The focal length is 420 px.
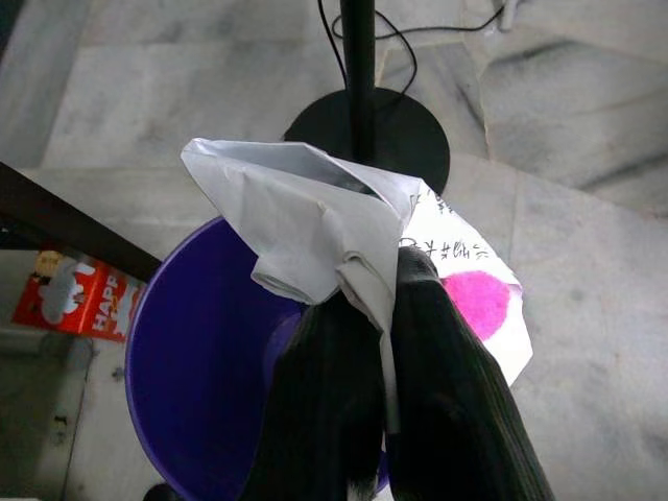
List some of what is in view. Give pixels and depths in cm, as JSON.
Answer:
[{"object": "crumpled paper", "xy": [304, 224], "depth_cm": 7.6}]

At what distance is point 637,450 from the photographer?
58.2cm

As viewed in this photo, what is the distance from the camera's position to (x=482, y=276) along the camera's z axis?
0.364 feet

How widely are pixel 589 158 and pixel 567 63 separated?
19.9 cm

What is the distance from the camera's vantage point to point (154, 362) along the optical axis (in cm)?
37.0

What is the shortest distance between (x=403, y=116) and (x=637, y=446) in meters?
0.60

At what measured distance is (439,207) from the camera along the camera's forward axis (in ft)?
0.37

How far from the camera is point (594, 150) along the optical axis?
72.1 centimetres

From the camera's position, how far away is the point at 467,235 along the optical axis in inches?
4.50

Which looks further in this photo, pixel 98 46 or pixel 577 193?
pixel 98 46

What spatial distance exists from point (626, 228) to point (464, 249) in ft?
2.33

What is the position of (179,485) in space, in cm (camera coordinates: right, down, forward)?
(-11.5, 17.7, 31.5)

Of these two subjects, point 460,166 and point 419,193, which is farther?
point 460,166

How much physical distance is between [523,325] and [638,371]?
64.6cm

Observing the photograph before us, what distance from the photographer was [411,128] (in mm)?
727

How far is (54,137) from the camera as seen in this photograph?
2.699ft

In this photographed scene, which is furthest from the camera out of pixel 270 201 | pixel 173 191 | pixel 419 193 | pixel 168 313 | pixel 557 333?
pixel 173 191

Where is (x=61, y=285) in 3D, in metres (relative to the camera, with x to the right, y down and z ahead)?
(-0.373, 0.052, 0.580)
